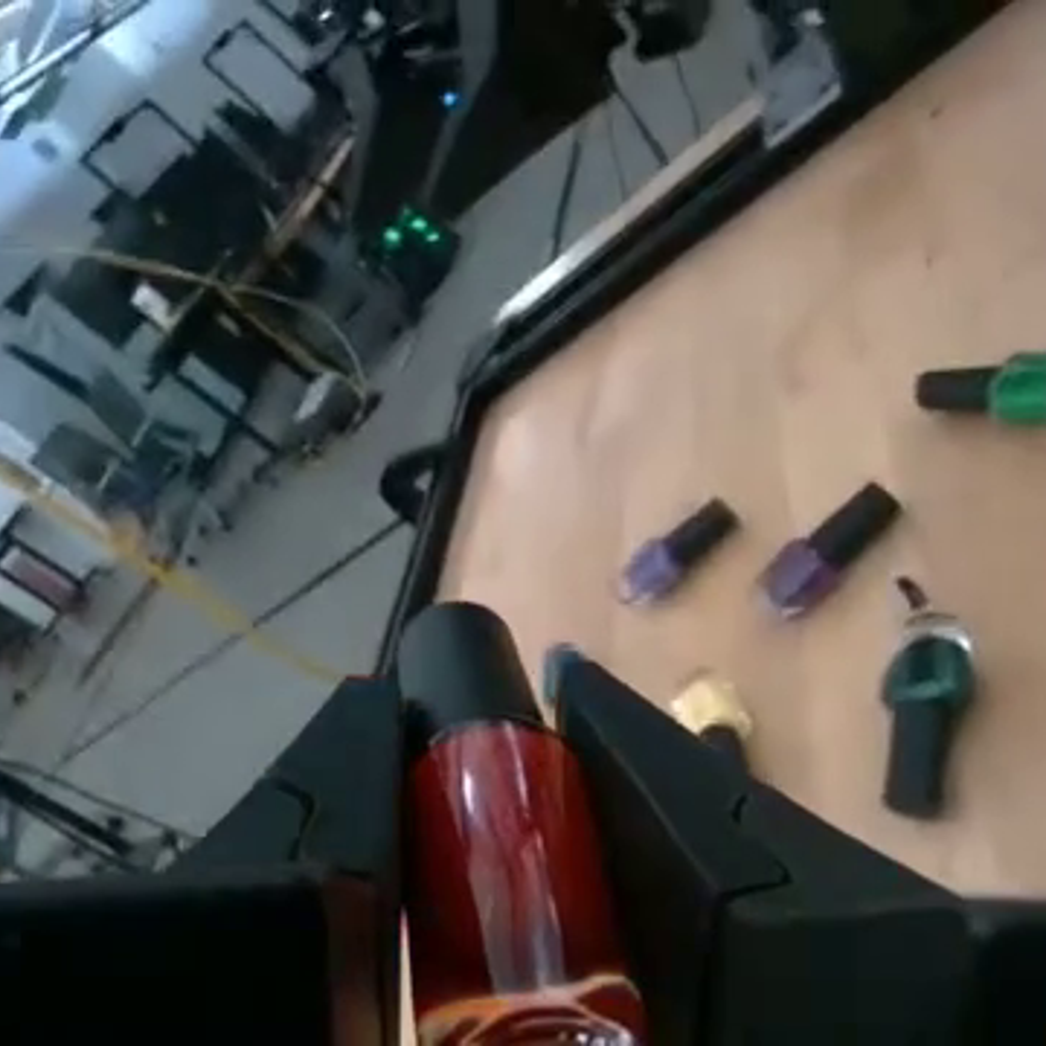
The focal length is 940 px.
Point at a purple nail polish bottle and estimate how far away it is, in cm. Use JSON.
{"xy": [803, 576], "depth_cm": 34.5}
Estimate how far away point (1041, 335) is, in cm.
34.2
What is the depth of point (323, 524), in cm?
418.9
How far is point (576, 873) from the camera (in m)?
0.075
